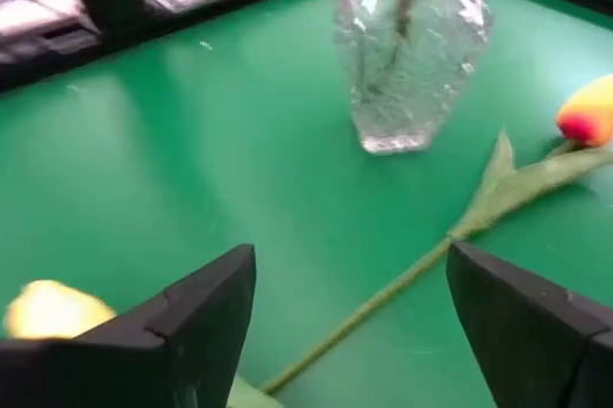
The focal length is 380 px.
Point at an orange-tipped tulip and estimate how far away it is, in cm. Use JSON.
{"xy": [597, 109], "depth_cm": 21.7}
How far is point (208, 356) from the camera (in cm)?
7.2
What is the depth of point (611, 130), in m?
0.220
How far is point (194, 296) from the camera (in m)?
0.071
